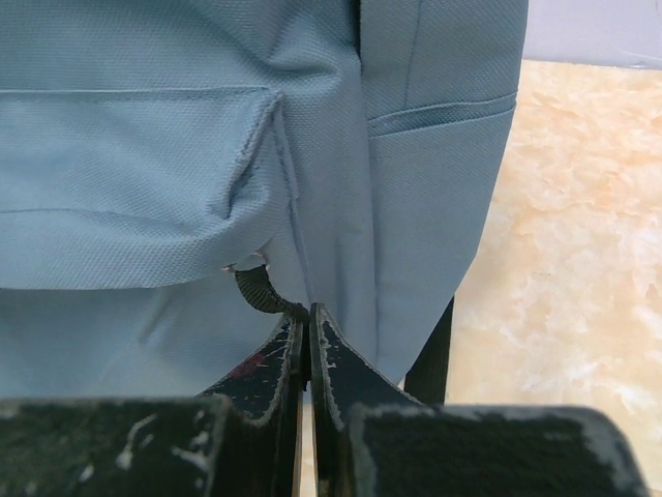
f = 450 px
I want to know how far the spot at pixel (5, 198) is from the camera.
13.7 cm
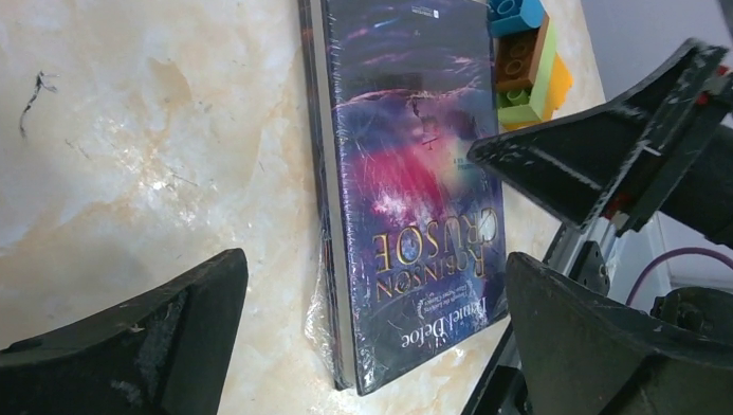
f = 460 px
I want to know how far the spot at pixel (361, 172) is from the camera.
22.7 cm
